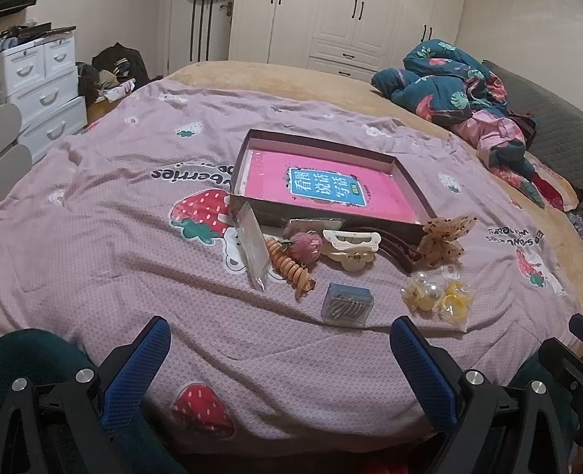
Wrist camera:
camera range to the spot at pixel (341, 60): 2.308 meters.
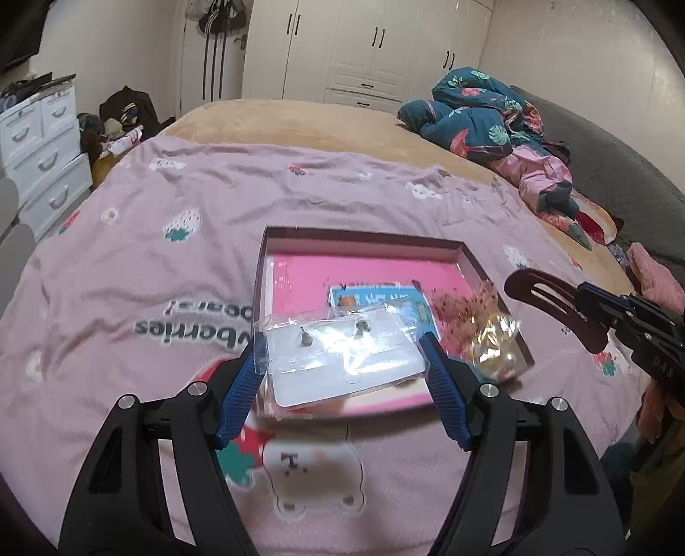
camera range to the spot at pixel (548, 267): 0.445 meters.
